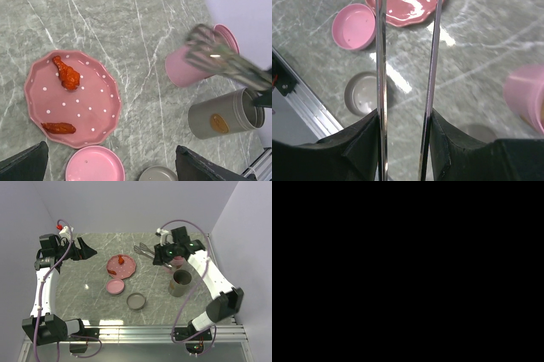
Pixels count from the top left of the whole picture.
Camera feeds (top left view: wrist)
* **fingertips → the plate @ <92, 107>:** 13 inches
